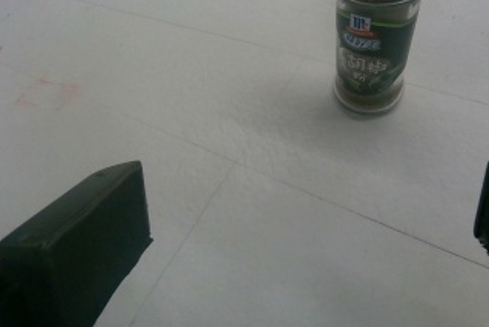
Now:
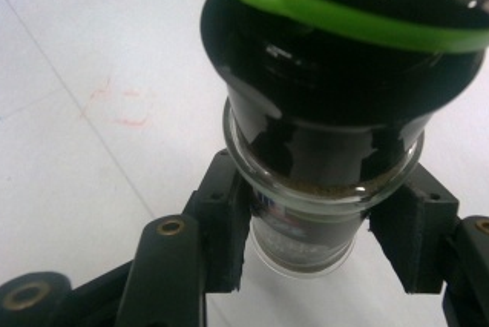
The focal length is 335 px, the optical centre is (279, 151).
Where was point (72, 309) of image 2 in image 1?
on the gripper
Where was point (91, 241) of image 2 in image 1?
[92, 32]
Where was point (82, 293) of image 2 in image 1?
on the gripper
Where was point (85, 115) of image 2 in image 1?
out of view
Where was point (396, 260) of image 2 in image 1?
on the gripper
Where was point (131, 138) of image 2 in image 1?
out of view
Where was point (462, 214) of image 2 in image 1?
out of view
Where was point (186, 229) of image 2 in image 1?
on the gripper
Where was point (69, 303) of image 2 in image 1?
on the gripper
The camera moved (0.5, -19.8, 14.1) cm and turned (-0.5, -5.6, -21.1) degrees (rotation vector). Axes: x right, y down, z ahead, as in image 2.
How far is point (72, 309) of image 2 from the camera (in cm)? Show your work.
In image 1: it moves with the camera, so can't triangulate
Estimated depth ≈ 5.6 cm
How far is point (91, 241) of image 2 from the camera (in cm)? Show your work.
In image 1: (92, 32)
Lens distortion: small
Without the rotation = (92, 32) rotated by (0.5, 5.6, 21.1) degrees = (184, -18)
Shift in y = -18 − 241 = -259 px
Pixels from centre = -18 − 151 = -169 px
Depth = (focal length × move down − pixels from centre × move ahead) / shift = (335 × (-19.8) − (-169) × 14.1) / (-259) = (-6633 − (-2382.9)) / (-259) = -4250.1 / (-259) = 16.4 cm
